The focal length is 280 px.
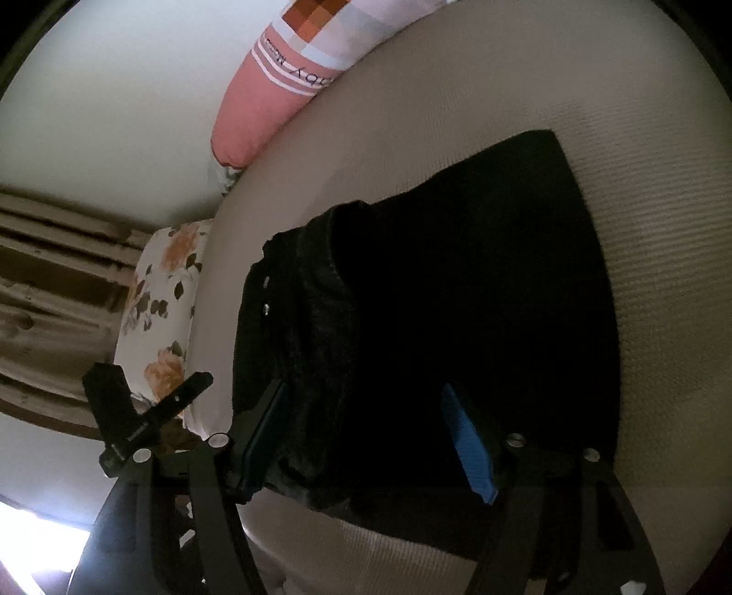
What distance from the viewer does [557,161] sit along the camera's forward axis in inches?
3.99

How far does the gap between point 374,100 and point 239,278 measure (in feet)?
1.022

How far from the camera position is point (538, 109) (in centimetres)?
11.3

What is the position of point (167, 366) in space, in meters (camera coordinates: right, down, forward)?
(-0.544, 0.154, 0.630)

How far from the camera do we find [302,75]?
0.314 m

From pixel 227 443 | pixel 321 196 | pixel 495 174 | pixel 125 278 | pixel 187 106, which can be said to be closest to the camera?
pixel 227 443

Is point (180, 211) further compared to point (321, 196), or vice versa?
point (180, 211)

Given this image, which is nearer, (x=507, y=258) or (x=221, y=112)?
(x=507, y=258)

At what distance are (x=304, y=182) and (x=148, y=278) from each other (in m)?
0.766

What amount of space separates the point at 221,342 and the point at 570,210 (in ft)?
1.506

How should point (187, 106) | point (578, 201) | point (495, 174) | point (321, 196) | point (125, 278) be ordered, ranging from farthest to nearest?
point (125, 278) > point (187, 106) > point (321, 196) > point (495, 174) > point (578, 201)

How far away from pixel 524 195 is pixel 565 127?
0.187ft

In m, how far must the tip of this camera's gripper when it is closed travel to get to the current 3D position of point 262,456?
0.063

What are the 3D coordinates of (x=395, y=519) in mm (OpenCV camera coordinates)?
(17, 118, 127)

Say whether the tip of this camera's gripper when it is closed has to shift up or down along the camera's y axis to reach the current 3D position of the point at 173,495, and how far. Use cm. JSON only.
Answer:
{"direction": "down", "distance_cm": 1.9}

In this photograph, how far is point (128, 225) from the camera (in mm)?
909

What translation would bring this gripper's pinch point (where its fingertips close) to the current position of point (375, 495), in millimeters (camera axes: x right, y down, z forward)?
(6, 71, 9)

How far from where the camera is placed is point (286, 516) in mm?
207

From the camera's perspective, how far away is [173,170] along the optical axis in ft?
2.097

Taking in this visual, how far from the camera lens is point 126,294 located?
84.0 centimetres

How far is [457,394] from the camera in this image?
3.81 inches

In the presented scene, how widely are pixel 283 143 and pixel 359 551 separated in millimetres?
550

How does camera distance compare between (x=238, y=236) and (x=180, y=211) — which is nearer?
(x=238, y=236)

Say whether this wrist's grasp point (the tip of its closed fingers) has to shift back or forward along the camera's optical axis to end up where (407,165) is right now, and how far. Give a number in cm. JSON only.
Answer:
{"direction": "forward", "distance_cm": 5.6}

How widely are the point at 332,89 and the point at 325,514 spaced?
1.701ft

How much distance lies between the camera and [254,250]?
1.229ft

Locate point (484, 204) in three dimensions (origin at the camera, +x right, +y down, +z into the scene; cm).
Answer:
(6.2, -5.4, 12.9)
